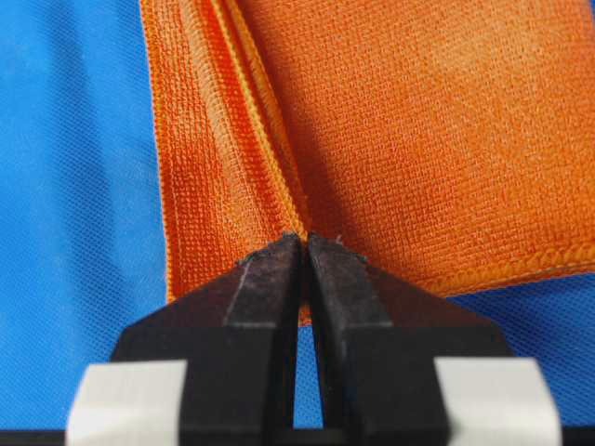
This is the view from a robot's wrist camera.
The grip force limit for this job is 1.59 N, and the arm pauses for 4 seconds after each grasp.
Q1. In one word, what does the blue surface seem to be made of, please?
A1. Fabric

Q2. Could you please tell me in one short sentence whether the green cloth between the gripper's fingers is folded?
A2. The cloth is folded where it is held, but it is orange rather than green.

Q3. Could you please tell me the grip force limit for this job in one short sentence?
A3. The grip force limit is 1.59 N.

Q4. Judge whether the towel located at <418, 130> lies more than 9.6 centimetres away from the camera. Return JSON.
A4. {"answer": true}

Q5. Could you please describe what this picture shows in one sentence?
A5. A black gripper with pale grey parts is pinching a fold of an orange cloth that lies on a blue fabric surface.

